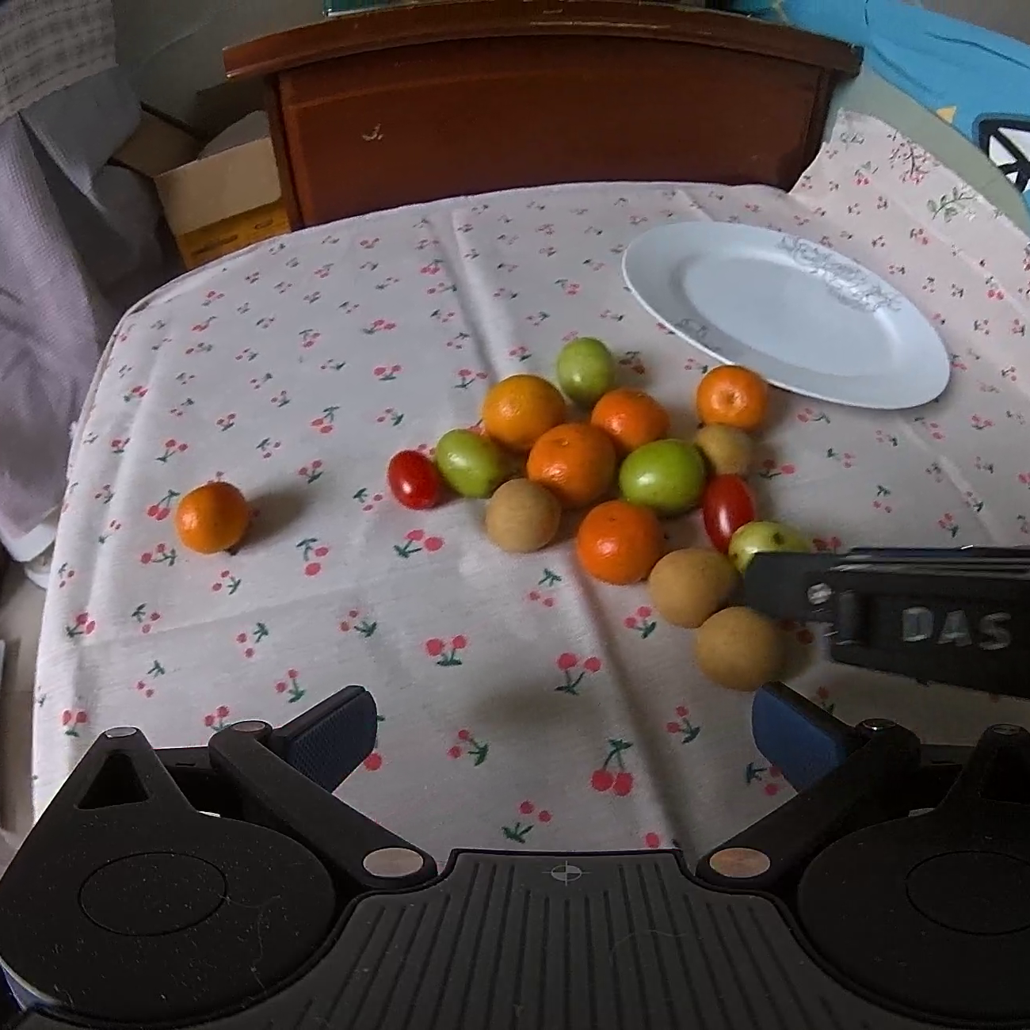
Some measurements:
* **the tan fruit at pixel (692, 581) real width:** 2.8 centimetres
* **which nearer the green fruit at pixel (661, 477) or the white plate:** The green fruit
